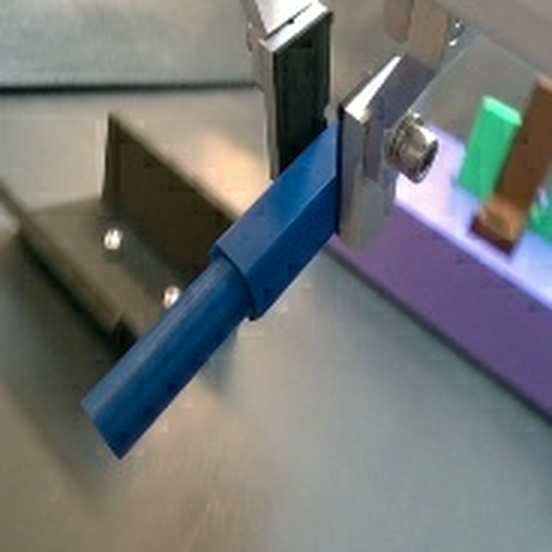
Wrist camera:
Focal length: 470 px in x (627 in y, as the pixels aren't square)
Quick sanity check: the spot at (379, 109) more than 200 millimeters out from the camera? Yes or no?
No.
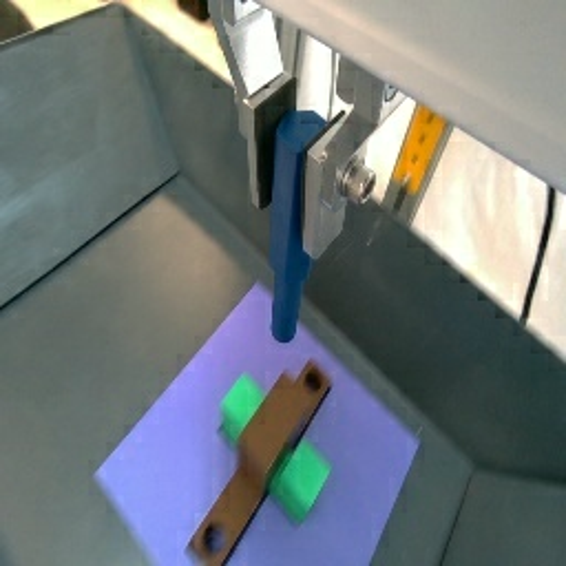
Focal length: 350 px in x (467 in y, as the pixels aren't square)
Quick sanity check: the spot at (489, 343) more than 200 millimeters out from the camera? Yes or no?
Yes.
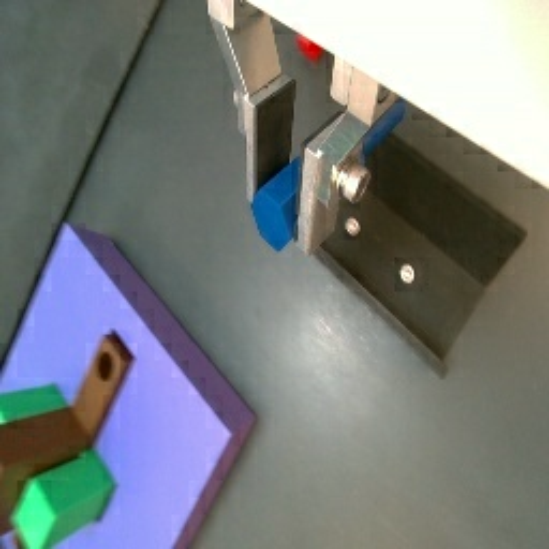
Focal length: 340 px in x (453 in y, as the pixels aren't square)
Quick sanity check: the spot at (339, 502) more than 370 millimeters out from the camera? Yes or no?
No.
